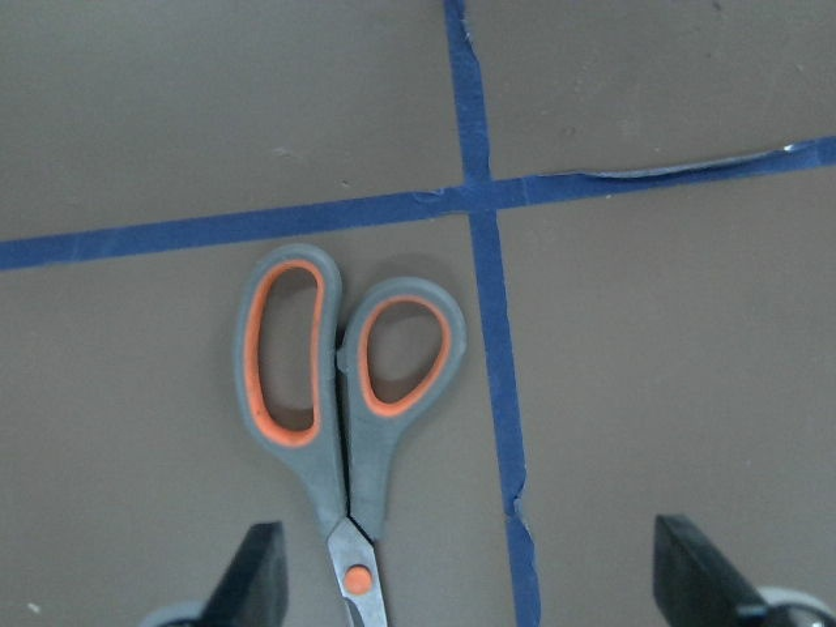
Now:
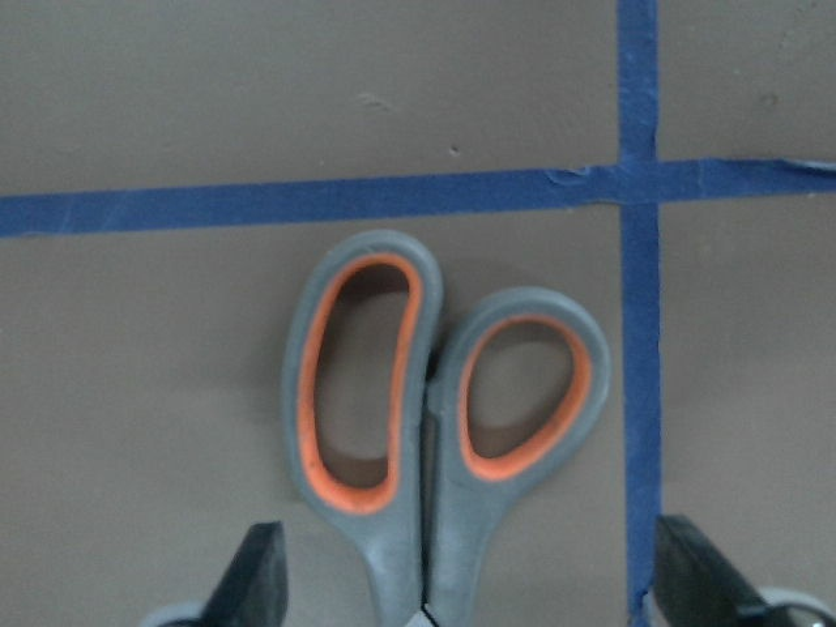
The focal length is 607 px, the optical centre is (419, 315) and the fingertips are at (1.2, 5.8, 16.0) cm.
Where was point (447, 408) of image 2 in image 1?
[350, 367]
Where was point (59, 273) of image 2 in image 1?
[72, 290]
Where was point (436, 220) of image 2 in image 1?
[336, 233]
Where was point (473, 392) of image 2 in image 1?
[372, 355]
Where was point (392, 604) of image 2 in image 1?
[324, 512]
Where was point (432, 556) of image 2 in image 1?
[351, 475]
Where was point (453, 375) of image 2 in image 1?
[353, 343]
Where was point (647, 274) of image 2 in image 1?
[493, 262]
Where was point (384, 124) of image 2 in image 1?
[294, 168]
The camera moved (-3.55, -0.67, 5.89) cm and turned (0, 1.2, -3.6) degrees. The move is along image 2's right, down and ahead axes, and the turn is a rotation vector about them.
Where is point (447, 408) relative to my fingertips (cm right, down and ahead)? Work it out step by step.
Same point in image 1: (350, 367)
Lens distortion: small
With the camera's turn undone = (350, 367) rotated by (0, -1.2, 3.6) degrees = (334, 362)
Parallax in x = 334 - 447 = -113 px
Pixels from centre = 334 - 419 = -85 px
Depth = (focal length · move right - pixels from centre · move ahead) / parallax = (607 · (-3.55) - (-85) · 5.89) / (-113) = (-2154.85 - (-500.65)) / (-113) = -1654.2 / (-113) = 14.6 cm
Right of the camera = (x - centre x) · depth / focal length = (447 - 419) · 14.6 / 607 = 0.7 cm
Down from the camera = (y - centre y) · depth / focal length = (408 - 315) · 14.6 / 607 = 2.2 cm
Offset = (right, down, depth) - fingertips = (0.7, 2.2, 14.6) - (1.2, 5.8, 16.0) = (-0.5, -3.6, -1.4) cm
Would the fingertips close on that exact spot? no
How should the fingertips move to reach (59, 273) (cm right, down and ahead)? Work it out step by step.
Same point in image 1: (72, 290)
Lens distortion: small
With the camera's turn undone = (72, 290) rotated by (0, -1.2, 3.6) degrees = (57, 267)
Parallax in y = 267 - 273 = -6 px, too small to triangulate
Depth by eye ≈ 14.9 cm
Right of the camera = (x - centre x) · depth / focal length = (59 - 419) · 14.9 / 607 = -8.8 cm
Down from the camera = (y - centre y) · depth / focal length = (273 - 315) · 14.9 / 607 = -1.0 cm
Offset = (right, down, depth) - fingertips = (-8.8, -1.0, 14.9) - (1.2, 5.8, 16.0) = (-10.0, -6.8, -1.1) cm
Would the fingertips close on that exact spot? no
